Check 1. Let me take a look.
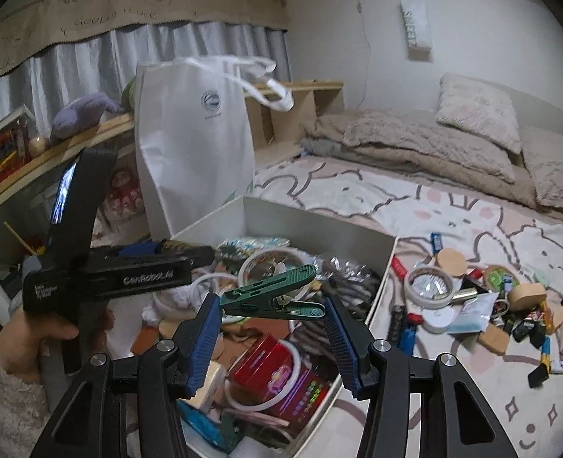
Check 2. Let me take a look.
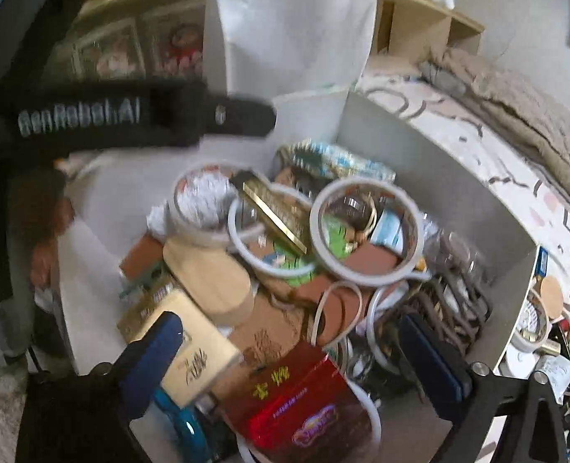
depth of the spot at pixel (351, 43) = 313 millimeters.
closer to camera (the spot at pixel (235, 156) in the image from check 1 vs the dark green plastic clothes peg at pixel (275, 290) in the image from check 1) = The dark green plastic clothes peg at pixel (275, 290) in the image from check 1.
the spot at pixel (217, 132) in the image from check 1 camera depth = 415 millimeters.
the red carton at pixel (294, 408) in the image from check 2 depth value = 98 millimeters.
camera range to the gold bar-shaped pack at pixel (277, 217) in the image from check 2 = 191 millimeters.
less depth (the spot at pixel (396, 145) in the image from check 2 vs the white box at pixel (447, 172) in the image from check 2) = The white box at pixel (447, 172) in the image from check 2.
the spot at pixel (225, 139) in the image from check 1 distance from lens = 444 millimeters.
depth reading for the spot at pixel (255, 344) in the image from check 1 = 190 millimeters.
